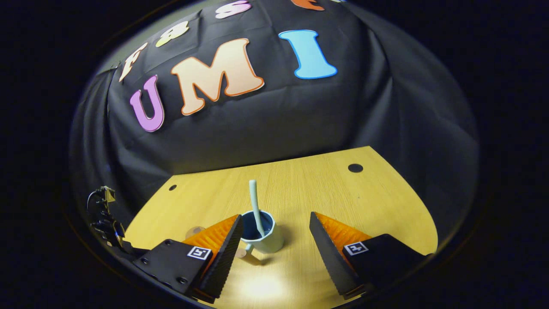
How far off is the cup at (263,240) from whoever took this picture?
0.183 m

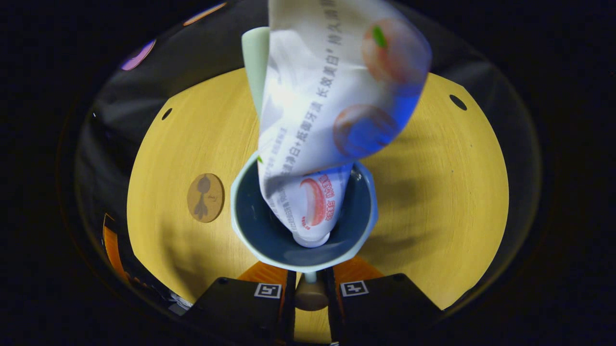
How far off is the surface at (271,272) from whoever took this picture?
0.082 m

